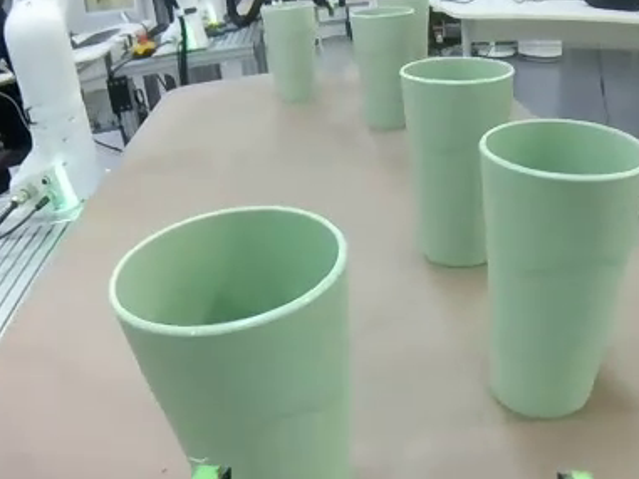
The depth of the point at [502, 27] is 179 centimetres.
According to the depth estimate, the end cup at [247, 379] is 19 centimetres from the camera.
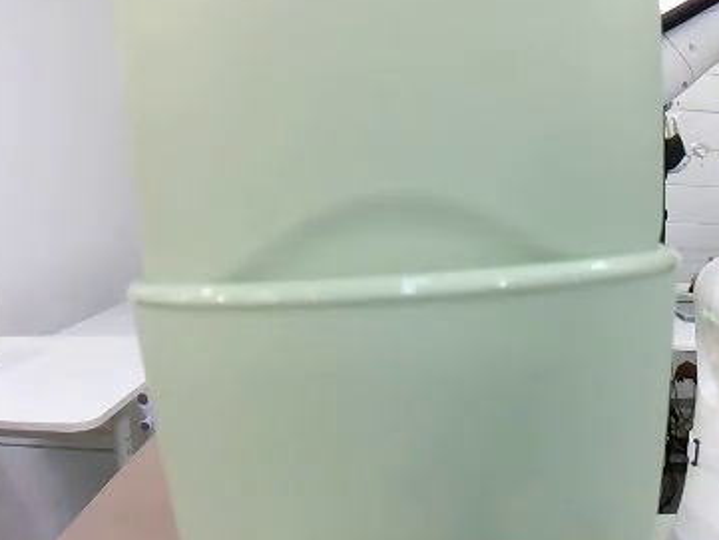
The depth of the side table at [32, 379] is 131 centimetres.
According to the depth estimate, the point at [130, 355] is 152 centimetres from the camera.
